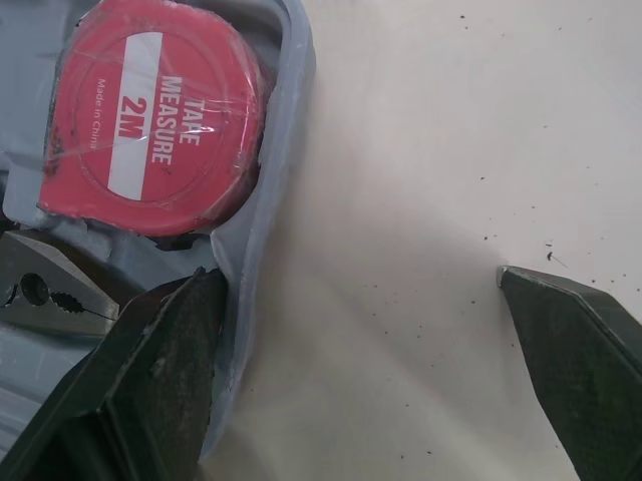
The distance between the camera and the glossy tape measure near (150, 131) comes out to 8.5 cm.
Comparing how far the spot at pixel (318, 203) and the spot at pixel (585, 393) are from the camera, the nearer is the spot at pixel (585, 393).
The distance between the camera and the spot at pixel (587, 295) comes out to 7.2 cm.
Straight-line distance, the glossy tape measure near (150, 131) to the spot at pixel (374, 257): 6.2 cm.
